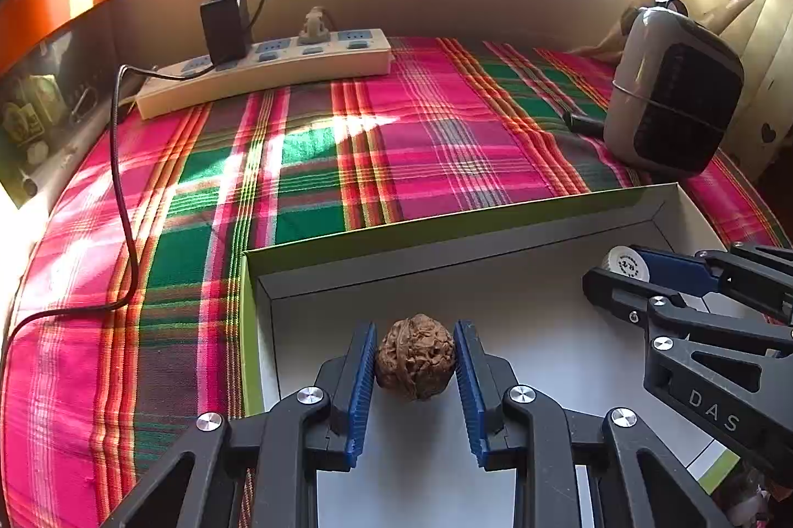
(1) If someone said the power strip is farther from the camera than the walnut, would they be right or wrong?
Options: wrong | right
Solution: right
(2) If detections are sorted by top-left-origin y in ascending order, which comes first, the power strip or the walnut?
Options: the power strip | the walnut
Solution: the power strip
